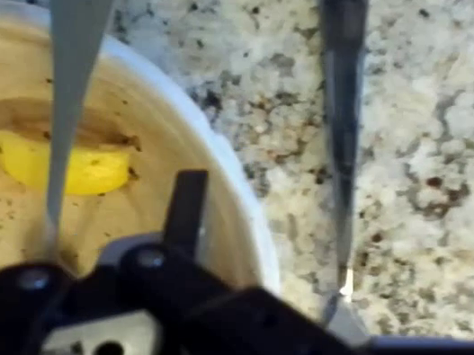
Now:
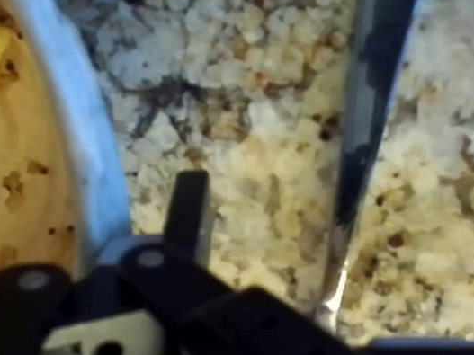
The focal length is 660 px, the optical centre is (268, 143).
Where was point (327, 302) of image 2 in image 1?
[341, 289]
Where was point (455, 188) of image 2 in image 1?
[407, 196]
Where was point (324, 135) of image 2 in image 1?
[318, 181]
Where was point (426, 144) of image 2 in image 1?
[384, 172]
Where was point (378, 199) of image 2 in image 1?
[360, 214]
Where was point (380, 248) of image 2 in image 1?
[367, 245]
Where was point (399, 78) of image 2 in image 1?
[359, 136]
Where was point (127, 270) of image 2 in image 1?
on the gripper
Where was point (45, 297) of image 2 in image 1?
on the gripper
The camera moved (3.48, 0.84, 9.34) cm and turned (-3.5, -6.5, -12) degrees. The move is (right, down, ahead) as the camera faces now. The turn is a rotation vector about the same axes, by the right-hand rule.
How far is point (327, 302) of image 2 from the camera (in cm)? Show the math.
Match in image 1: (341, 289)
Lens distortion: small
Corrected for the turn = (341, 289) rotated by (3.5, 6.5, 12) degrees = (388, 269)
Parallax in x = 388 − 327 = 61 px
Pixels from centre = 388 − 268 = 120 px
Depth = (focal length × move right − pixels from centre × move ahead) / parallax = (660 × 3.48 − 120 × 9.34) / 61 = (2296.8 − 1120.8) / 61 = 1176 / 61 = 19.3 cm
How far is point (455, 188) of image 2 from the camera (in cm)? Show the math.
Match in image 1: (407, 196)
Lens distortion: small
Corrected for the turn = (407, 196) rotated by (3.5, 6.5, 12) degrees = (476, 193)
Parallax in x = 476 − 455 = 21 px
Pixels from centre = 476 − 268 = 208 px
Depth = (focal length × move right − pixels from centre × move ahead) / parallax = (660 × 3.48 − 208 × 9.34) / 21 = (2296.8 − 1942.72) / 21 = 354.08 / 21 = 16.9 cm
